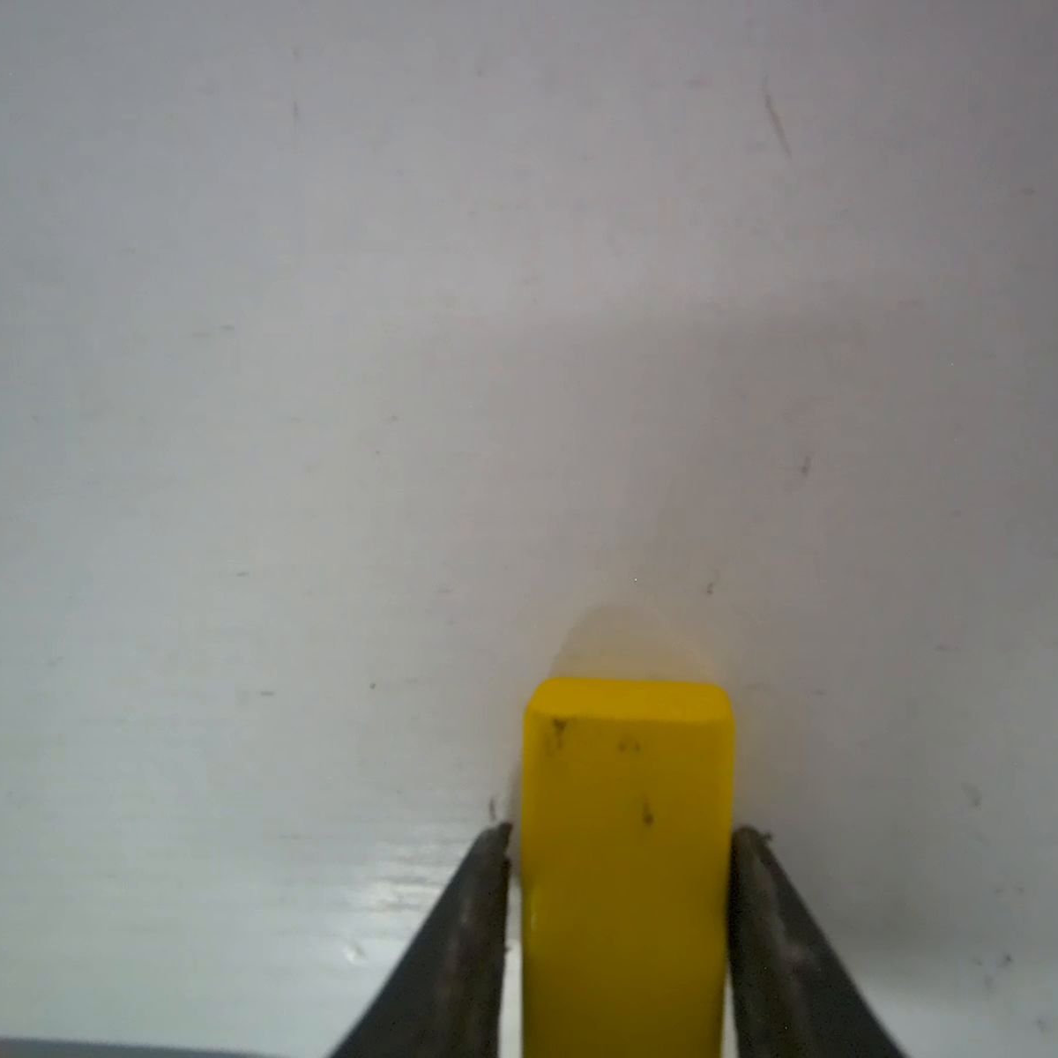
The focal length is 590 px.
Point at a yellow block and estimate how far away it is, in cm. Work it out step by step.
Position in the image: (628, 747)
Edges: (520, 867), (727, 875)
Size in pixels = sqrt((727 - 520)**2 + (875 - 867)**2) = 207 px
Actual size ~ 2.7 cm
Depth = focal length * actual size / size in pixels = 590 * 2.7 / 207 = 7.7 cm
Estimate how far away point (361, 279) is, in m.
0.089
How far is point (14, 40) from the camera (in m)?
0.090
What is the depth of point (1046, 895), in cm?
8.9
